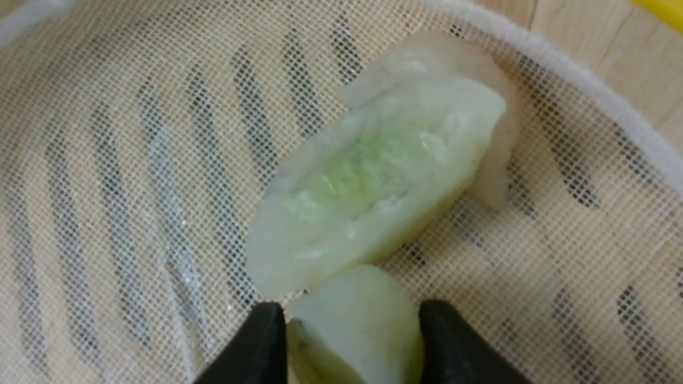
- What's the camera's distance to pixel (212, 25)? Give it in centimeters. Round it. Digits only.
= 16
- How far back from the lens is pixel (76, 18)? Give it in centimeters. Round it. Digits only.
= 15
- Which of pixel (344, 85) and pixel (307, 278) is at the greater distance from the camera?
= pixel (344, 85)
- What's the camera depth reading for pixel (526, 232)? Give it in centimeters. Round it. Digits only.
= 12
- Pixel (425, 211) is less than 20 cm from camera, true? Answer yes or no.
= yes
- Depth reading at pixel (36, 9)? Give it in centimeters. Round it. Digits only.
= 15
- Estimate the real-world distance between pixel (212, 25) and pixel (344, 85). Give it in centimeters. Round it. Digits only.
= 4
